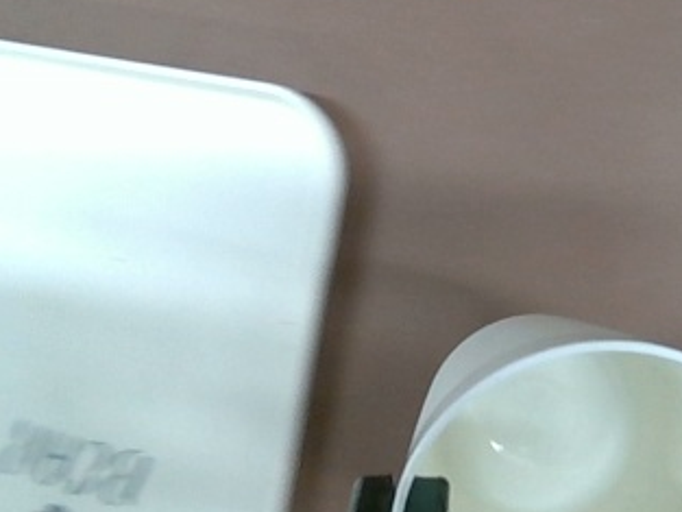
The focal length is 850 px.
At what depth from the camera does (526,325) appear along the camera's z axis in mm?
244

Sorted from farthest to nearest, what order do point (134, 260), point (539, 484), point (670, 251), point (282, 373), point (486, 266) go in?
1. point (134, 260)
2. point (282, 373)
3. point (486, 266)
4. point (670, 251)
5. point (539, 484)

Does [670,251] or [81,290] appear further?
[81,290]

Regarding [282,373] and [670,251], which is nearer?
[670,251]

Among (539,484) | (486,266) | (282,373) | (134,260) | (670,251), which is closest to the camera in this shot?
(539,484)

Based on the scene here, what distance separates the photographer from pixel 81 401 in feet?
1.140

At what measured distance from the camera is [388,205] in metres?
0.304

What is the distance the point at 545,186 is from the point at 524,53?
0.154 feet

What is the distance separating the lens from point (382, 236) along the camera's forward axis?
12.02 inches

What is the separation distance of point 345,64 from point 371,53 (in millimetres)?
11

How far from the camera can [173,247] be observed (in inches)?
13.07

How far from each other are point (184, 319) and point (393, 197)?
0.305ft

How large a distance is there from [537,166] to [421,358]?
0.079m

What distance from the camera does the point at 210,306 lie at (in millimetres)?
326

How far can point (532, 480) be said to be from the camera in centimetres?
23.3

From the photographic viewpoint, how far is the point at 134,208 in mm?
338

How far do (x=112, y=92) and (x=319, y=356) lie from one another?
0.132 m

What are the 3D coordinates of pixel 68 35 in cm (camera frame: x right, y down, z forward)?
(-10.8, -8.9, 35.1)

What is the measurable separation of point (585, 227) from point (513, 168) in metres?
0.032

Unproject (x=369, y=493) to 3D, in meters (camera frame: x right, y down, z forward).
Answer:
(0.005, 0.043, 0.154)

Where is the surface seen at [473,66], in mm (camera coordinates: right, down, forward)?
(47, -67, 291)

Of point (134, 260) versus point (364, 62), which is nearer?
point (364, 62)

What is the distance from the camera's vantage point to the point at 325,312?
1.030 ft
